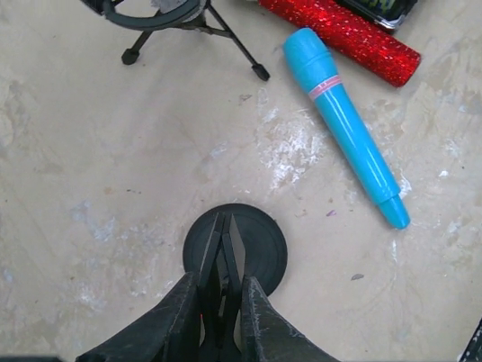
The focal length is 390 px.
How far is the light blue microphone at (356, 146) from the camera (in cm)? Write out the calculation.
Physical span ≈ 23.3 cm
Edges: (294, 32), (401, 228)
Span in pixels = √((401 - 294)² + (228 - 32)²) = 223 px
Distance = focal length · physical span / span in pixels = 390 · 23.3 / 223 = 40.7 cm
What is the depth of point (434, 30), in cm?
43.4
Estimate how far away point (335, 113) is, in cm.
40.2
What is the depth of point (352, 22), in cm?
40.3
